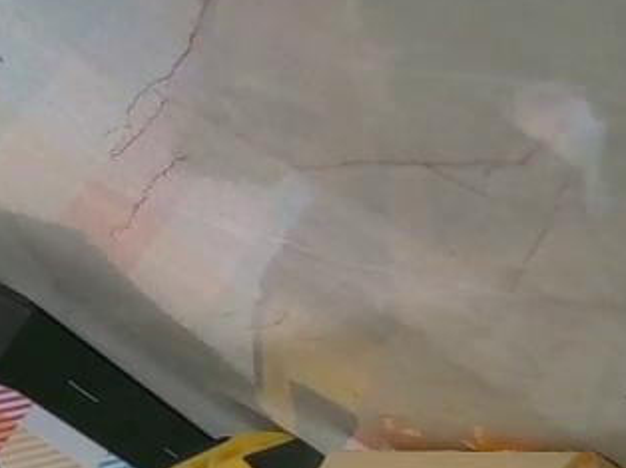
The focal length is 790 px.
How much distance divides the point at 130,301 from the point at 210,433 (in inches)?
10.01

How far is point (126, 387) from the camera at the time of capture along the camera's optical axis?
418 millimetres

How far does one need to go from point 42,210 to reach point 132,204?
5.4 cm

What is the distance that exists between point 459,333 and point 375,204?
2.5cm

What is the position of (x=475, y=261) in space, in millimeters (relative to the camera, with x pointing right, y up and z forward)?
(15, -3, 75)

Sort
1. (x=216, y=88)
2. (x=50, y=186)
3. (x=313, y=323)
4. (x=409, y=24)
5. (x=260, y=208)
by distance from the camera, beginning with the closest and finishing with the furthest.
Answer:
(x=409, y=24), (x=216, y=88), (x=260, y=208), (x=313, y=323), (x=50, y=186)

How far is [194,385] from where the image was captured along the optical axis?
0.292 metres

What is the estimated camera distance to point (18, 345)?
1.224 feet

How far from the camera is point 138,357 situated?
12.65 inches

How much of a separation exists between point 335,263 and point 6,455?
0.686 m

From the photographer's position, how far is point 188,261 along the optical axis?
0.446 ft

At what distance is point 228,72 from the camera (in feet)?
0.228

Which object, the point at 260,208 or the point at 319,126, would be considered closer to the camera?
the point at 319,126

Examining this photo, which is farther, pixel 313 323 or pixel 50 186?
pixel 50 186

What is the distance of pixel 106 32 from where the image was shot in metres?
0.076

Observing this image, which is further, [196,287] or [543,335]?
[196,287]

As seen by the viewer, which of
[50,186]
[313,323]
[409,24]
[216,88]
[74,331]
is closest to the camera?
[409,24]

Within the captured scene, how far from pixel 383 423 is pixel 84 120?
8.9 cm

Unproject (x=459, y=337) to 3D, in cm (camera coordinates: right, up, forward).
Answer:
(1.7, -1.2, 9.3)

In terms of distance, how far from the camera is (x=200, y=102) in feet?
0.254

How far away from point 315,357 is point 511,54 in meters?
0.101

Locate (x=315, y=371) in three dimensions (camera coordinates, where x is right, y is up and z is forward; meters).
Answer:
(0.000, -0.027, 0.153)

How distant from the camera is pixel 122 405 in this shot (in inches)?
16.40
